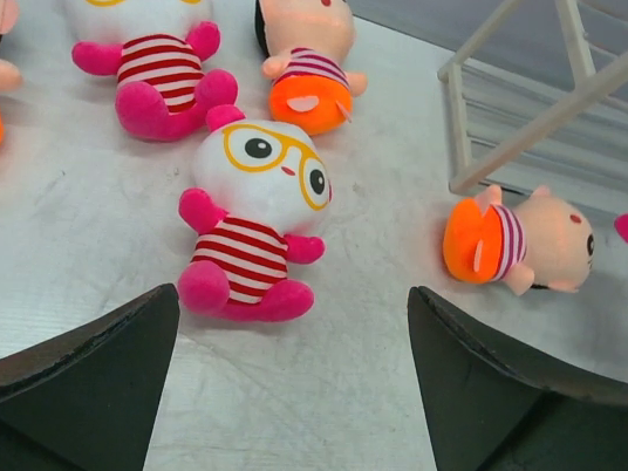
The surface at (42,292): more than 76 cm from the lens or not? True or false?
False.

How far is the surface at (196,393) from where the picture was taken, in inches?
About 14.6 in.

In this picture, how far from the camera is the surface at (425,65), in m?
About 0.624 m.

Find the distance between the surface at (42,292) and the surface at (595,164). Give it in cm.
About 72.4 cm.

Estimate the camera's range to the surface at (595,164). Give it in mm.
About 680 mm.

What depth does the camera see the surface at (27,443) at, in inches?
About 2.7 in.

